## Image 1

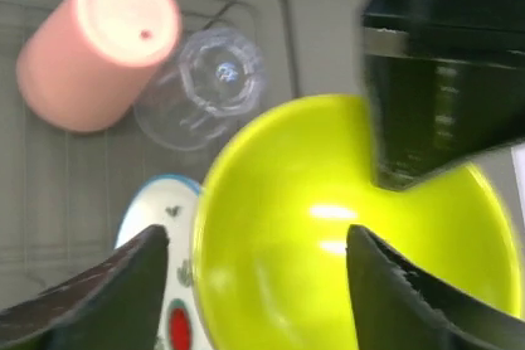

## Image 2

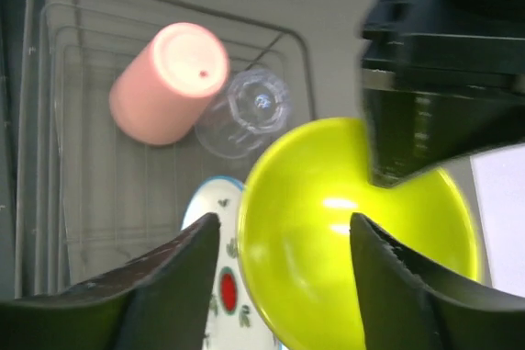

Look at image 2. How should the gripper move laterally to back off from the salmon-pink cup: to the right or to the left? right
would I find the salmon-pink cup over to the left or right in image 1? left
